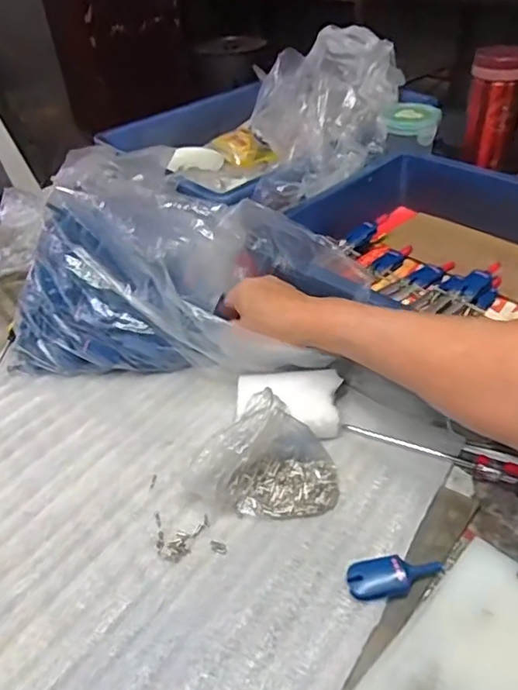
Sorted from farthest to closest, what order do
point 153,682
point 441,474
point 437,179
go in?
point 437,179 > point 441,474 > point 153,682

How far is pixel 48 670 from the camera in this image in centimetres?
31.5

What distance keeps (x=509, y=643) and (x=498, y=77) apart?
0.545 m

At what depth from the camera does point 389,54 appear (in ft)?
2.470

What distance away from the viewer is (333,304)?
411 mm

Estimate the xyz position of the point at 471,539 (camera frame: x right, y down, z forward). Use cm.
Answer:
(14.1, 12.9, 36.1)

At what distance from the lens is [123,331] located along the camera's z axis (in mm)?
474

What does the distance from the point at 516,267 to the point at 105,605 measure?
50.1 centimetres

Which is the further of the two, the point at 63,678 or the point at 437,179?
the point at 437,179

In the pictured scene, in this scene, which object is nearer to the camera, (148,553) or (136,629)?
(136,629)

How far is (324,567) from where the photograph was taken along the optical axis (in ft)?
1.149

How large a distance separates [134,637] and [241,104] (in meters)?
0.838

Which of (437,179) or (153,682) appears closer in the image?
(153,682)

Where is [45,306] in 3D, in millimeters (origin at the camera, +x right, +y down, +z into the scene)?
(-193, -35, 491)

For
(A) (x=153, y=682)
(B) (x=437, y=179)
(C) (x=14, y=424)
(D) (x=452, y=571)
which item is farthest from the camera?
(B) (x=437, y=179)

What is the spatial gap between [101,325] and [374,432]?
248mm

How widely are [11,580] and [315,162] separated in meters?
0.522

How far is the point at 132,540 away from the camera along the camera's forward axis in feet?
1.229

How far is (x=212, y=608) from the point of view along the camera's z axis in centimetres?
33.6

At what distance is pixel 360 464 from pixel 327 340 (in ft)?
0.318

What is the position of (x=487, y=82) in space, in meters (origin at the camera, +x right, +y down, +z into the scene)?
(0.248, -0.285, 0.591)

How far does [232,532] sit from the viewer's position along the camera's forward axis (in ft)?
1.231

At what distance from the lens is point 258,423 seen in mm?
367
